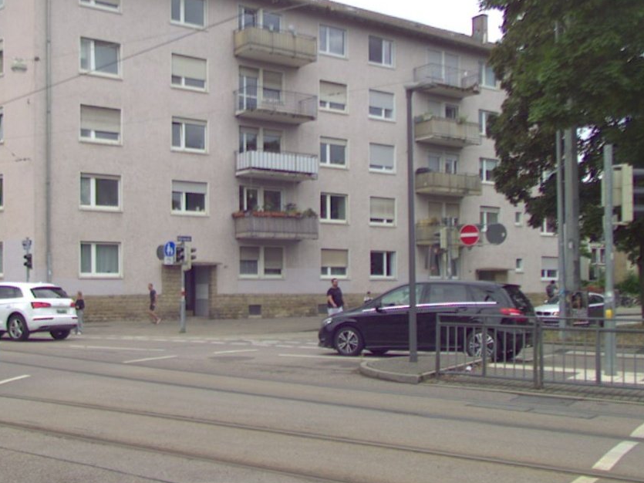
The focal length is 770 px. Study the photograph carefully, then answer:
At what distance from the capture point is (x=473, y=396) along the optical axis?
34.5 ft

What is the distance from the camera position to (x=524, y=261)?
51.6 meters

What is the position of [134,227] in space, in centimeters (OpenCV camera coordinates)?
(-832, -63, 3347)

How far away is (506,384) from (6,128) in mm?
26555

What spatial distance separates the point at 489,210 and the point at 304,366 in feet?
122

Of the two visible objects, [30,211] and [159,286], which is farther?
[159,286]

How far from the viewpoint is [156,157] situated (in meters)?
34.5

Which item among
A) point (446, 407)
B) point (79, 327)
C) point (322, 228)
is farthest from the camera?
point (322, 228)

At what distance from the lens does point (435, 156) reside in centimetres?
4687

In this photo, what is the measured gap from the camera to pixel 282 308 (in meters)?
38.7

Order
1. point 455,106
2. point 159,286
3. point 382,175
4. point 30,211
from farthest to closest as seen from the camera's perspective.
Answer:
1. point 455,106
2. point 382,175
3. point 159,286
4. point 30,211

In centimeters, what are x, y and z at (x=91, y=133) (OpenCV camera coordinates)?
(-999, -463, 3251)

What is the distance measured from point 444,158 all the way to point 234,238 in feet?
52.8

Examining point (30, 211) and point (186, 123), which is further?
point (186, 123)

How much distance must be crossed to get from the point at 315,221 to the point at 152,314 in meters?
10.4

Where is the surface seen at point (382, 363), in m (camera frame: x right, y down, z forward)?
(1.00, 2.04, 13.48)

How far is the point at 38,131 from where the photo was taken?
3078 centimetres

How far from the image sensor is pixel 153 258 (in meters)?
34.0

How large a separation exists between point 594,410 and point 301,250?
3055 cm

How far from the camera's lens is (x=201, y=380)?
40.2ft

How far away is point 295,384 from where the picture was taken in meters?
11.9

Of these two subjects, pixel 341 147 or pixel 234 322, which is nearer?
pixel 234 322

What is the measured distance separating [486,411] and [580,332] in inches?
86.3
